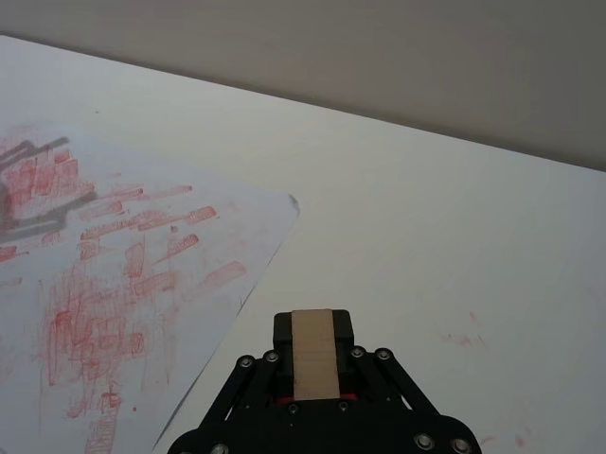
- Estimate depth: pixel x=129, y=360.
(a) 68 in (b) 8 in (c) 34 in (d) 17 in
- b
- What depth would a depth sensor at the camera report for the small brown wooden rectangular stamp at x=314, y=354?
(a) 6 in (b) 9 in (c) 15 in (d) 25 in
- a
- Along the optical axis, what's the offset from pixel x=108, y=436 to pixel x=501, y=156?
(a) 7 in (b) 5 in (c) 2 in (d) 3 in
- b
- What's the z-distance of pixel x=342, y=324 from the camera?
(a) 6 in (b) 2 in (c) 4 in (d) 3 in
- a
- Estimate how far the small brown wooden rectangular stamp at x=314, y=354 lies from pixel x=365, y=303 in the physical scene.
(a) 8 in (b) 4 in
- b
- Which lies at the greater depth: pixel x=365, y=303 or pixel x=573, y=113?
(a) pixel x=365, y=303 (b) pixel x=573, y=113
- b
- If I'm looking through this camera, how far away is pixel x=255, y=314?
(a) 31 in (b) 17 in (c) 9 in (d) 5 in
- c
- Tell me the distance between pixel x=108, y=436 and pixel x=342, y=324.
(a) 9 in (b) 6 in
- b
